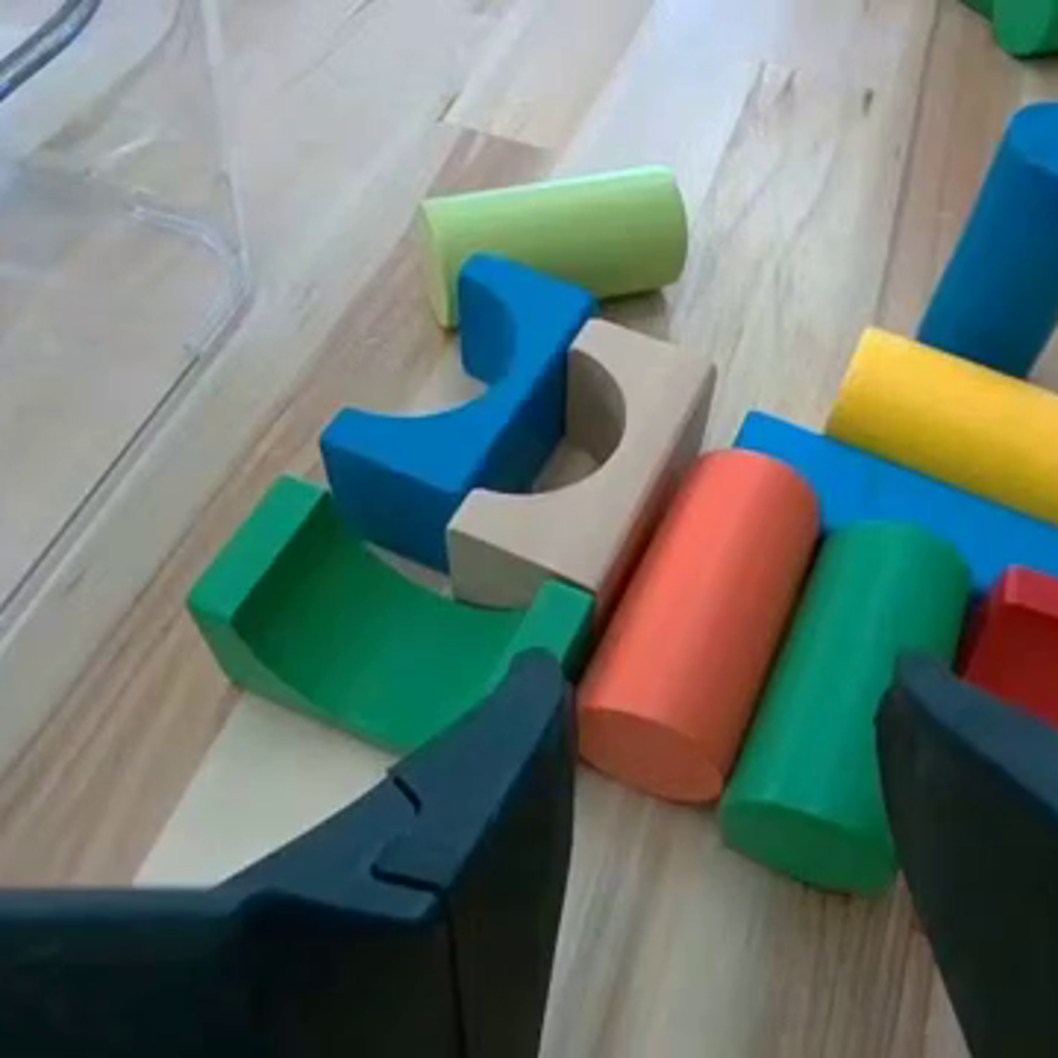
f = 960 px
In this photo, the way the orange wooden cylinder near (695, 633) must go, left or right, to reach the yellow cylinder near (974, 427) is right.
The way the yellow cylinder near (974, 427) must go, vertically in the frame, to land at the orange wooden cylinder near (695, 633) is down.
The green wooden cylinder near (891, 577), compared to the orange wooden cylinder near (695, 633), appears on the right side in the image.
